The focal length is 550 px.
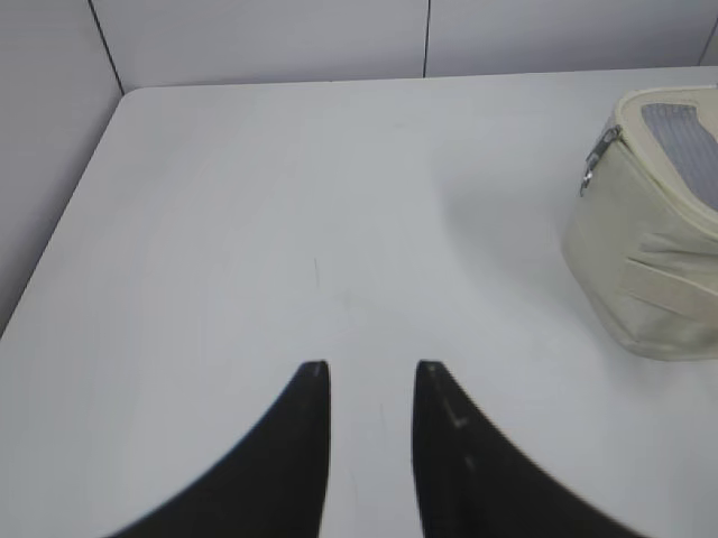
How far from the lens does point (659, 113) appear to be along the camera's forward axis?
369 mm

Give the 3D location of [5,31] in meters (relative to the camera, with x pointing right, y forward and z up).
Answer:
(-0.300, 0.471, 0.186)

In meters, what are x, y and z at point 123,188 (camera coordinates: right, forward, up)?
(-0.236, 0.558, 0.062)

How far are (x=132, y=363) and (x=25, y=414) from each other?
7.5 centimetres

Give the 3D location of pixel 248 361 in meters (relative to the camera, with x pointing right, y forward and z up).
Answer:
(-0.082, 0.411, -0.082)

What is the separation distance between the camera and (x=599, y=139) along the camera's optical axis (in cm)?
38.0

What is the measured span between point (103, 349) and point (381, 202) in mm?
272

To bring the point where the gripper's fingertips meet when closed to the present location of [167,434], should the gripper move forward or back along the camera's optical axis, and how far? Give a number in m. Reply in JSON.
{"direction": "forward", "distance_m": 0.253}

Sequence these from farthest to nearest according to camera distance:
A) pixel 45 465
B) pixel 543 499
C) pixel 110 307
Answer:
pixel 110 307 > pixel 45 465 > pixel 543 499

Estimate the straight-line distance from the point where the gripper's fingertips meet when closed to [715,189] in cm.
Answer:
29.4

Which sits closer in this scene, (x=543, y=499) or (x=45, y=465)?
(x=543, y=499)

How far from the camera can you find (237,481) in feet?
0.242

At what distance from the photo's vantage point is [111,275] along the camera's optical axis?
47.6cm

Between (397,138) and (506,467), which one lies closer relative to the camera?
(506,467)

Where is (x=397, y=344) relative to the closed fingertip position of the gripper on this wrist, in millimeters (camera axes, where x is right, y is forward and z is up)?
(27, 298, -36)

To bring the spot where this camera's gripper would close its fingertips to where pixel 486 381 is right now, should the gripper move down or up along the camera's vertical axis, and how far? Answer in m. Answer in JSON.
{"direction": "down", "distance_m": 0.058}

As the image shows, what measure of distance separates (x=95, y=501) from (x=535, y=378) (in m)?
0.299

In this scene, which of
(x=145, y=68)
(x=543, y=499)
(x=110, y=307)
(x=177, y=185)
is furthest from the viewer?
(x=145, y=68)

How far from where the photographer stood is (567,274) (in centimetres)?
46.4

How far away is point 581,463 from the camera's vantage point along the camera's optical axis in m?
0.352

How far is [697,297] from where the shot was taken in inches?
13.58

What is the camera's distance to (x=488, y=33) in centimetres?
69.5

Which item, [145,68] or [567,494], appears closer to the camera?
[567,494]

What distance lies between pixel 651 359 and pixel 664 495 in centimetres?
10.0

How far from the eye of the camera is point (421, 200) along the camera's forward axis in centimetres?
53.5

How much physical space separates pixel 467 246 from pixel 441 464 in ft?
1.354

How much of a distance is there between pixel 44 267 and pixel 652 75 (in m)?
0.704
